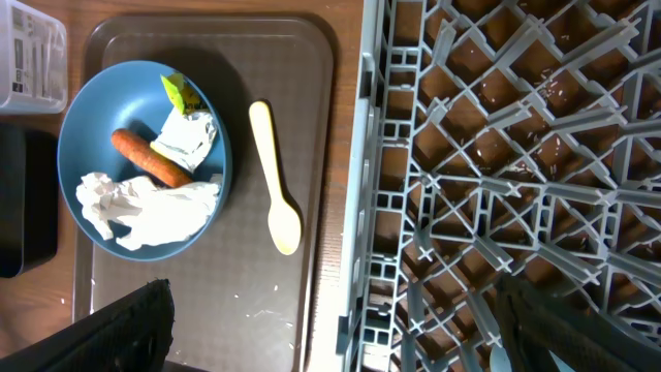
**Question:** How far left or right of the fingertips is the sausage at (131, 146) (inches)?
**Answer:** 8.4 inches to the left

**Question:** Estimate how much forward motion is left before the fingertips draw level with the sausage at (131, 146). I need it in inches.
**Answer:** ~10.6 inches

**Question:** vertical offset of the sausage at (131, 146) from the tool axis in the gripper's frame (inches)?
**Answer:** 1.6 inches down

